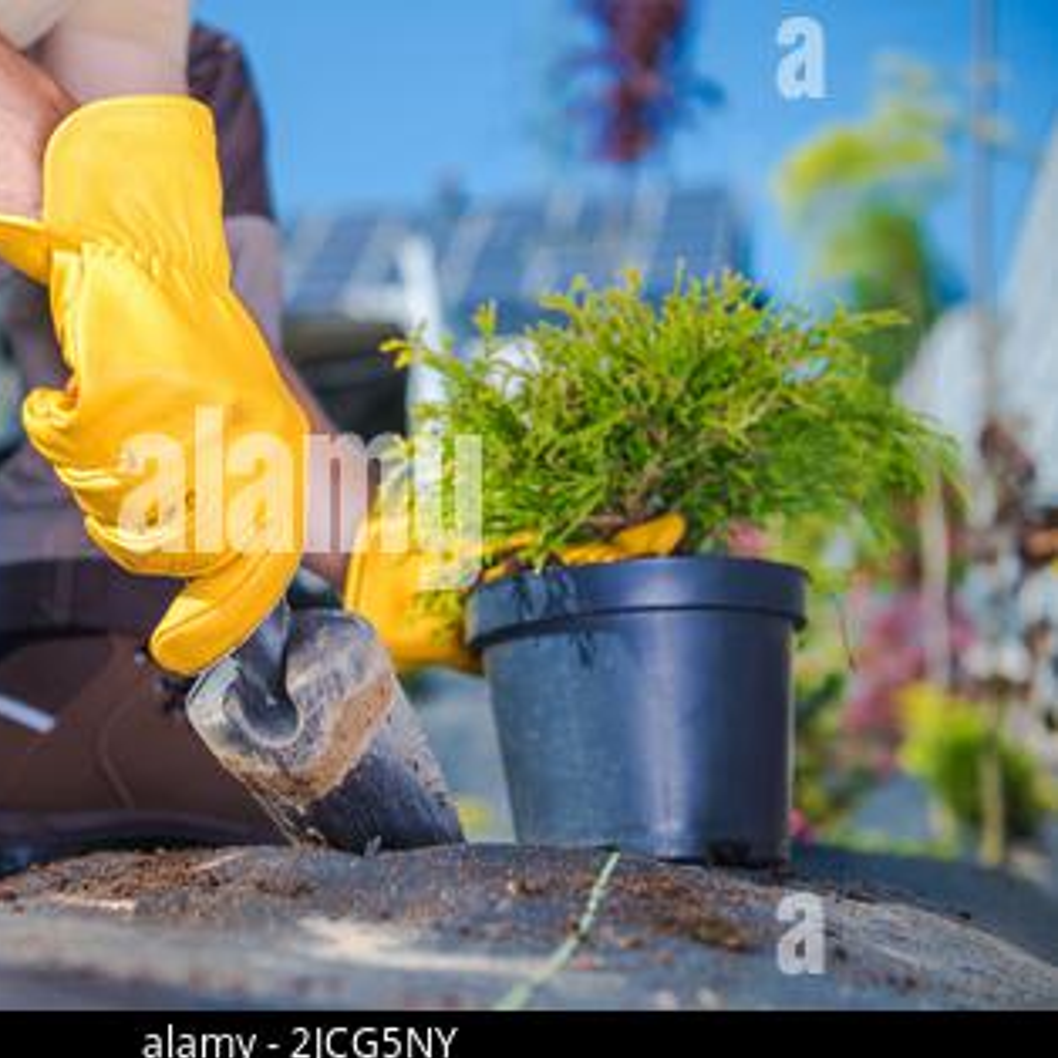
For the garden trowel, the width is 0.073 m.
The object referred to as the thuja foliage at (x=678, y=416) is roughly 0.230 m long.
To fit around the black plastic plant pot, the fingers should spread 0.159 m.
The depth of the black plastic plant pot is 1.091 m.
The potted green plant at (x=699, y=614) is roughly 0.245 m across.
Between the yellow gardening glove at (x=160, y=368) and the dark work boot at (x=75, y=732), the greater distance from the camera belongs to the dark work boot.
